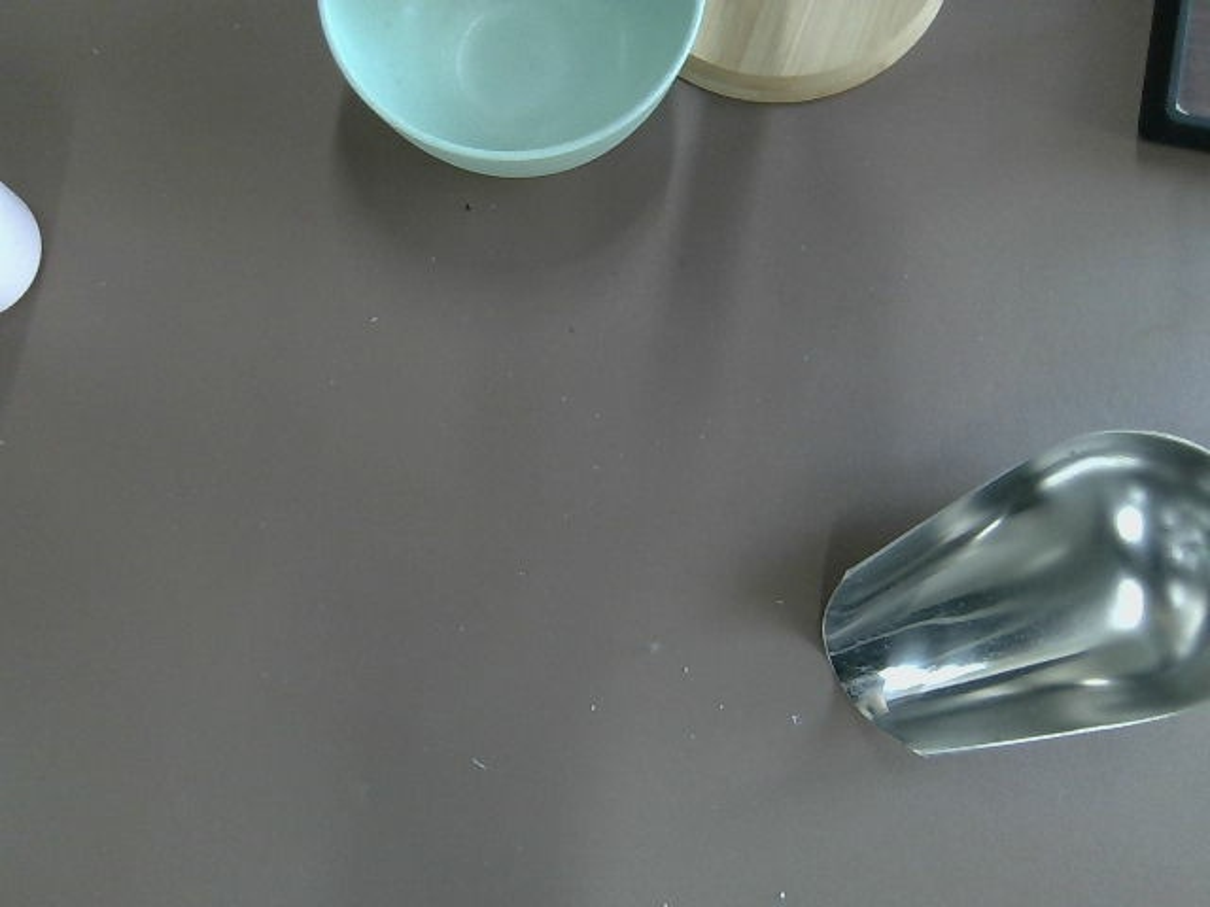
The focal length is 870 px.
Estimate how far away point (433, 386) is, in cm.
34.3
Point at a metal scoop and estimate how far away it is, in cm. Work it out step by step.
Position in the image: (1040, 613)
Edge pixels: (1005, 475), (1047, 736)
Span in the image = √((1047 - 1005)² + (736 - 475)²) = 264 px
True span ≈ 9.5 cm
Depth = focal length · true span / span in the image = 870 · 9.5 / 264 = 31.3 cm
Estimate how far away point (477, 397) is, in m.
0.342
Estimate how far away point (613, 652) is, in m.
0.330
